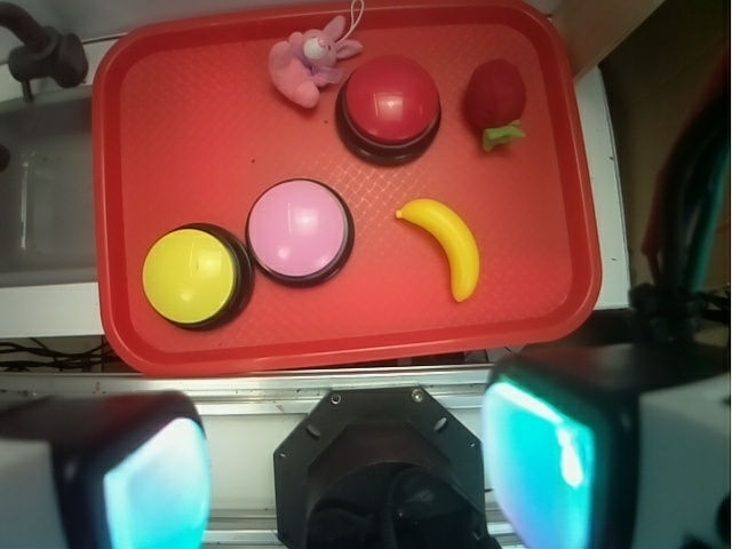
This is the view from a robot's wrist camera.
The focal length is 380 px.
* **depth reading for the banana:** 30.2 centimeters
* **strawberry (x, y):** (494, 102)
